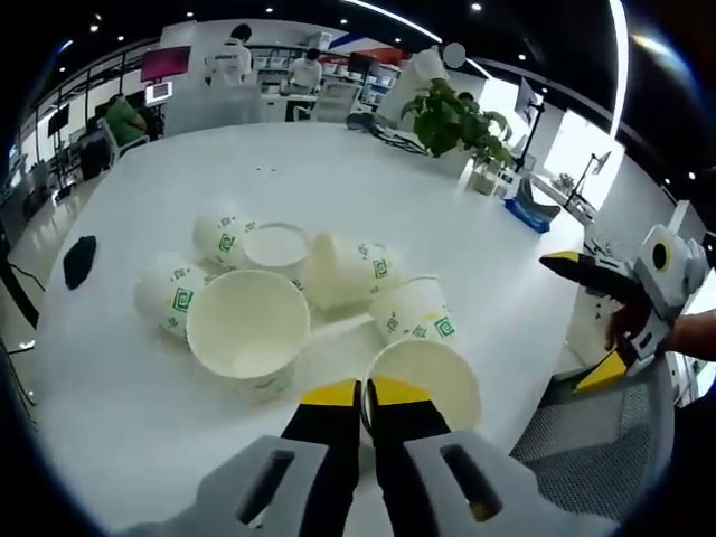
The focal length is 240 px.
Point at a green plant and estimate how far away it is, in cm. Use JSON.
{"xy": [449, 123], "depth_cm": 56.9}
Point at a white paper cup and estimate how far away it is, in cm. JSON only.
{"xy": [411, 310], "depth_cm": 18.0}
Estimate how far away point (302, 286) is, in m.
0.176
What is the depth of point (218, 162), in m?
0.449
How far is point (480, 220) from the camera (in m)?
0.509
